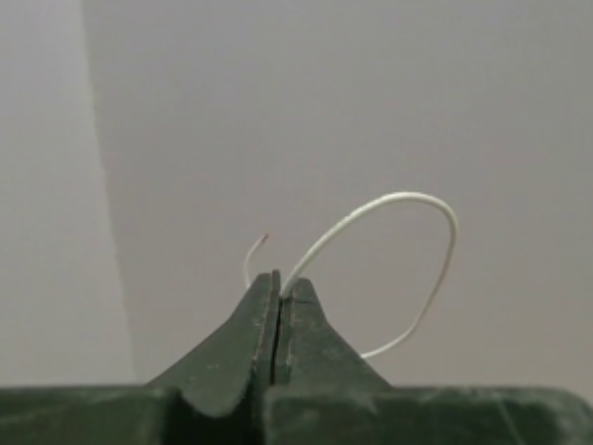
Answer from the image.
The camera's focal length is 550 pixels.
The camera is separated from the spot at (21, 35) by 0.393 m.
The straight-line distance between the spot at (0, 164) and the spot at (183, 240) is 0.174 m.
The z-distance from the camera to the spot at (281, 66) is 0.430 m.
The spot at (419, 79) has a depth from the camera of 0.412 m.
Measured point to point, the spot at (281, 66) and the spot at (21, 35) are 0.188 m apart.
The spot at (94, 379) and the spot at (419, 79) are 0.409 m apart.
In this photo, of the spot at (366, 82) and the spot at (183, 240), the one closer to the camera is the spot at (366, 82).
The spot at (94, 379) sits 0.537 m from the camera.
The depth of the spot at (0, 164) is 0.391 m.
